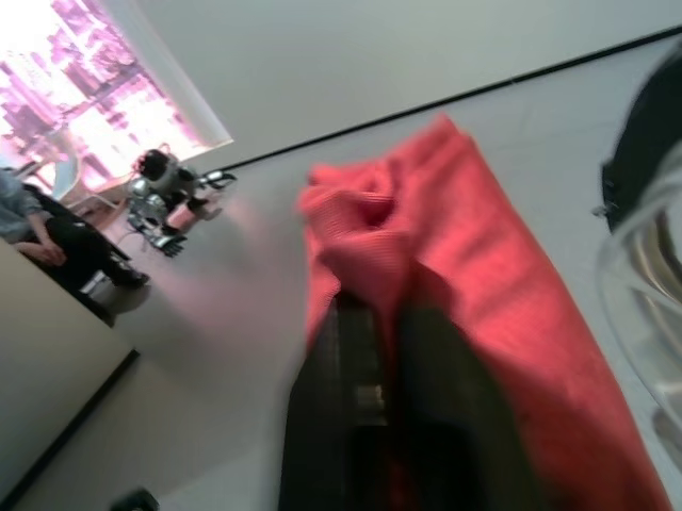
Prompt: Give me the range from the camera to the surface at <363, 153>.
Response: ~184.4 cm

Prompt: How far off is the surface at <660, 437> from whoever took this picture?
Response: ~61.7 cm

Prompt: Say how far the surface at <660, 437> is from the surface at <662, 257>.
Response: ~45.2 cm

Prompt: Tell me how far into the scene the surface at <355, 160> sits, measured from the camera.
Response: ~183.7 cm

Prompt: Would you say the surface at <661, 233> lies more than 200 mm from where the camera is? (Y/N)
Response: Y

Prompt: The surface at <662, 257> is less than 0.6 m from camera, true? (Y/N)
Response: Y

